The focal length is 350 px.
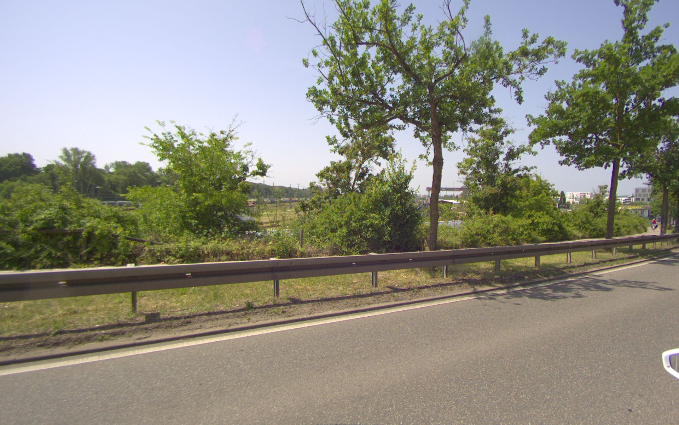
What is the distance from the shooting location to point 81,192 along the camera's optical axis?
853 cm

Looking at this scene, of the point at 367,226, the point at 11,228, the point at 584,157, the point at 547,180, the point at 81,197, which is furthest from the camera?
the point at 547,180

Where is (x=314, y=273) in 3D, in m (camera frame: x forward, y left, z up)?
(5.63, 0.44, -0.90)

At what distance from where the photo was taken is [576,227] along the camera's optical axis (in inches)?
836

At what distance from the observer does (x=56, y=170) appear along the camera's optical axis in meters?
7.88

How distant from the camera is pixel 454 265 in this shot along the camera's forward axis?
8.94 metres

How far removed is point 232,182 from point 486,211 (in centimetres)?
1461

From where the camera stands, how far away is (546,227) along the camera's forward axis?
1907cm

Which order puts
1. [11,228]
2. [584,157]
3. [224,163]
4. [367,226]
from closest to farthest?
[11,228] → [224,163] → [367,226] → [584,157]

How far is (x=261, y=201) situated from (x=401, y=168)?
491cm

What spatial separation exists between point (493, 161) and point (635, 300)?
45.2 ft

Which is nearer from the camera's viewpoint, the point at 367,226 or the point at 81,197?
the point at 81,197

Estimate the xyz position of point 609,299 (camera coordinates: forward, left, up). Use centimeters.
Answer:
(657, -504, -152)

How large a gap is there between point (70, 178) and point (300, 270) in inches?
259

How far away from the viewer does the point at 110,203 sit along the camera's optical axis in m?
8.75

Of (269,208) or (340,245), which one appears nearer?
(340,245)

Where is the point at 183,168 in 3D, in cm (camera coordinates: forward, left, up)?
(1023, 467, 133)

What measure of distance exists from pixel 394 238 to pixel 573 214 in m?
16.8

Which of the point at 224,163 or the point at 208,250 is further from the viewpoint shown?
the point at 224,163

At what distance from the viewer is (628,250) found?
13.8m

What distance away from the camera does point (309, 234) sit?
1181cm

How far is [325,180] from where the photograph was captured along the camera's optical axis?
1882 cm

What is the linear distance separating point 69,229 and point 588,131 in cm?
1763
